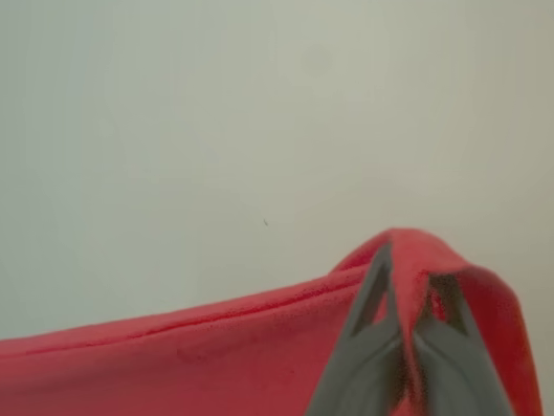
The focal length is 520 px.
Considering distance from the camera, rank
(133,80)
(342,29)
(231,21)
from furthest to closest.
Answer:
1. (133,80)
2. (231,21)
3. (342,29)

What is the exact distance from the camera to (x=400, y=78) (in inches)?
18.91

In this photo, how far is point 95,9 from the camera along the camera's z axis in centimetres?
67.3

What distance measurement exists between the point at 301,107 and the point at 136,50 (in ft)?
0.707

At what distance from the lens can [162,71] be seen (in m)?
0.648

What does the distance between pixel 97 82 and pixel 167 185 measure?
0.144 meters

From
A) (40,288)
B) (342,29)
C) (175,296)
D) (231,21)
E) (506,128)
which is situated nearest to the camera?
(506,128)

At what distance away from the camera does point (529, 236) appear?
0.453 m

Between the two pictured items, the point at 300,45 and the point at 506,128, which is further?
the point at 300,45

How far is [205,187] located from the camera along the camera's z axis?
0.675 metres

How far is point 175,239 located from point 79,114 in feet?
0.638

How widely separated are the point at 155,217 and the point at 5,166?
0.913ft

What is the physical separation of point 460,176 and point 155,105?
1.228 feet

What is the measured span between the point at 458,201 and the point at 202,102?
310mm

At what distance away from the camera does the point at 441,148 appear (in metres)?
0.478

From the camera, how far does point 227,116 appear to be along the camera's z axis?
0.617m

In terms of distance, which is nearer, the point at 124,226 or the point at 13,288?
the point at 124,226

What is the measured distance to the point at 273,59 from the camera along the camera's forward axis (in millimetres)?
557

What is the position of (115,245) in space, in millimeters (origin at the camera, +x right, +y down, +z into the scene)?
(-218, 55, 815)

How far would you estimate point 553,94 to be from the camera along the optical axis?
0.401m

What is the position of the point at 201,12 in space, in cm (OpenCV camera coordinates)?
(-7.2, -20.1, 58.7)

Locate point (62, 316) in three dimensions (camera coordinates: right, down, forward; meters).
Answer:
(-0.341, 0.182, 0.963)

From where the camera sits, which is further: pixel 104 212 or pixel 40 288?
pixel 40 288
